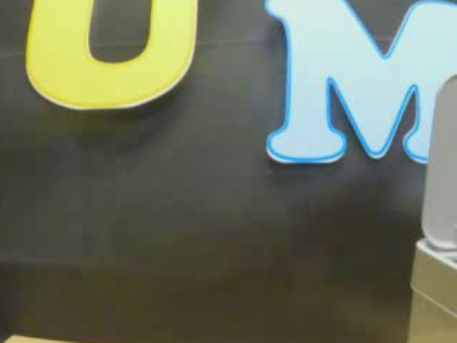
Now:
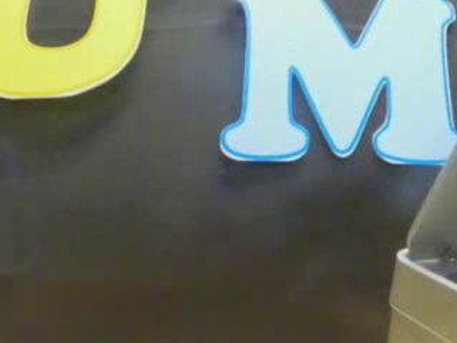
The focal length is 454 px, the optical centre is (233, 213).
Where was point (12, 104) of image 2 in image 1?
[78, 114]
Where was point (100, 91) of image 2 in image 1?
[158, 102]
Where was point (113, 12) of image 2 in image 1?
[167, 30]
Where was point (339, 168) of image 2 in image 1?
[374, 168]
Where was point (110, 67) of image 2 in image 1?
[167, 81]
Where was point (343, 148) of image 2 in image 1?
[377, 150]
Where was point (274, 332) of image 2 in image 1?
[315, 317]
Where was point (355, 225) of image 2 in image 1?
[390, 219]
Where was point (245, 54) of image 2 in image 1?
[287, 67]
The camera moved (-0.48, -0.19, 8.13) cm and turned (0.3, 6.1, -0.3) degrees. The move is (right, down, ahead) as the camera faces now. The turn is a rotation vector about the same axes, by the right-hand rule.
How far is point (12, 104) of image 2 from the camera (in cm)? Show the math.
In image 1: (78, 114)
Lens distortion: too large to triangulate
Depth by eye ~ 61.5 cm
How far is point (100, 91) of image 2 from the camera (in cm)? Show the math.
In image 1: (158, 102)
Lens distortion: too large to triangulate
Depth by eye ~ 63.0 cm
